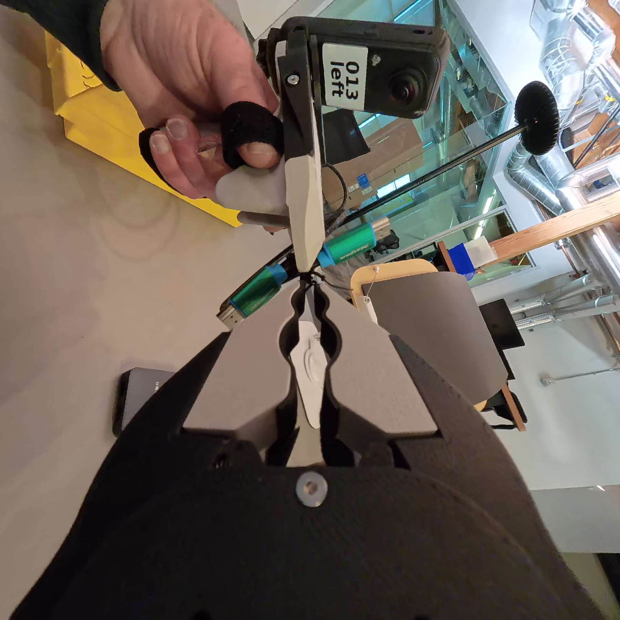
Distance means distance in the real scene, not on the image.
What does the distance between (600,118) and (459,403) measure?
200.52 inches

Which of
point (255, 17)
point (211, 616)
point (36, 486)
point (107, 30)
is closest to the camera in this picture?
point (211, 616)

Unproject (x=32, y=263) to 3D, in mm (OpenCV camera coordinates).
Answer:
(-233, -39, 218)

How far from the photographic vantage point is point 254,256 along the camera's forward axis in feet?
1.772

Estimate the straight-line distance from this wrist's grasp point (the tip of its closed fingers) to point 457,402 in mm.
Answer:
99

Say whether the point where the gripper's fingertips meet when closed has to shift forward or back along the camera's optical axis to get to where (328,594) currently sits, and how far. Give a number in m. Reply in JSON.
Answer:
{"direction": "back", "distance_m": 0.114}

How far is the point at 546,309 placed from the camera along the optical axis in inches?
147.13

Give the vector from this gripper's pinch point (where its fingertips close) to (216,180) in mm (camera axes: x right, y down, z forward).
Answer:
(-63, -71, 21)

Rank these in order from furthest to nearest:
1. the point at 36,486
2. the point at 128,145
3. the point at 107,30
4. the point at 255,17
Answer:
the point at 255,17 → the point at 128,145 → the point at 36,486 → the point at 107,30

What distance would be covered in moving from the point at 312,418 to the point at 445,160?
15.298 feet

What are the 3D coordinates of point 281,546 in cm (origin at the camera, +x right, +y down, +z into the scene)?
(-0.5, 3.9, 4.3)

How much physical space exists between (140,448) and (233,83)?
166 millimetres

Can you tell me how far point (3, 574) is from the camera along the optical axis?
15.4cm

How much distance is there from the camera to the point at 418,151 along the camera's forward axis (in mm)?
3482

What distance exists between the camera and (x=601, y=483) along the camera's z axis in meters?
3.356

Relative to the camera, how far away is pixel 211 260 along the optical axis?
0.417 metres

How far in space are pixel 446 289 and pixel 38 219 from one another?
2.195 ft

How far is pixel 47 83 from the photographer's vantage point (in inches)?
11.20

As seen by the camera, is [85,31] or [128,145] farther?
[128,145]

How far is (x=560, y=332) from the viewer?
3691 mm

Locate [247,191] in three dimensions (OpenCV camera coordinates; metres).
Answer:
(-0.034, -0.065, 0.143)

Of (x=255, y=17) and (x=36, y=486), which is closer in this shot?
(x=36, y=486)

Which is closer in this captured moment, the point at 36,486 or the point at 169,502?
the point at 169,502

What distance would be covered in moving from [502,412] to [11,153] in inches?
83.88

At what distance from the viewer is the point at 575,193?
245.9cm

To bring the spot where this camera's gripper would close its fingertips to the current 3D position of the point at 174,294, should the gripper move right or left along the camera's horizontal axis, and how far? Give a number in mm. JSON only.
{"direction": "left", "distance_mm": 174}

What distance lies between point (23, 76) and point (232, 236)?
0.955 ft
